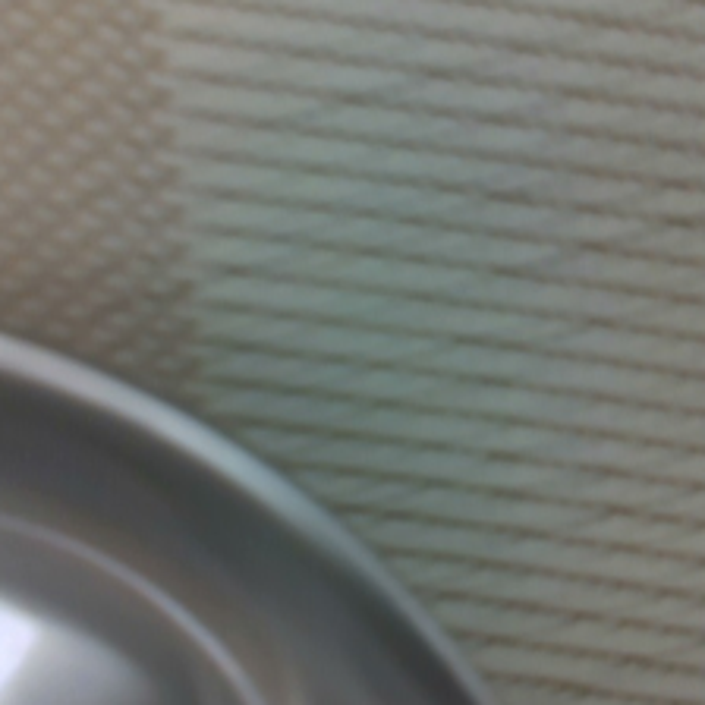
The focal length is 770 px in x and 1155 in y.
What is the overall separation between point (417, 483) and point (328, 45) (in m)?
0.032

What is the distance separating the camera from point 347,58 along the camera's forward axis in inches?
3.14

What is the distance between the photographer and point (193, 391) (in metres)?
0.080

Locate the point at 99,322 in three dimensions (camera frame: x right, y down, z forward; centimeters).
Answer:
(-2.7, -0.2, 7.9)

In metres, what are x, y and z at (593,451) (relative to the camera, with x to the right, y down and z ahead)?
(0.024, 0.007, 0.082)

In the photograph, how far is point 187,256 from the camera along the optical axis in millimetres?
79

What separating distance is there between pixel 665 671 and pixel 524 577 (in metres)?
0.017

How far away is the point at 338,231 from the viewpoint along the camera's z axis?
0.080 meters

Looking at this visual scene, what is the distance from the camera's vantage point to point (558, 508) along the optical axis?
82mm

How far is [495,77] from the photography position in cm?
8.1

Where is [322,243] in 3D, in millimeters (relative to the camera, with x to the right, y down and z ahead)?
(-4, -8, 79)

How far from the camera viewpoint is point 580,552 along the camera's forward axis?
83 millimetres

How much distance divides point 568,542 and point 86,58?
6.0 cm

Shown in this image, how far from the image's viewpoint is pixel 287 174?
0.260ft

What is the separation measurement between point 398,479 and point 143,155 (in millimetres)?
34

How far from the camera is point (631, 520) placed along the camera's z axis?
8.3cm

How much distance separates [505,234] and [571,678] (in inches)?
1.27

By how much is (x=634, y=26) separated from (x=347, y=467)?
4.3 centimetres
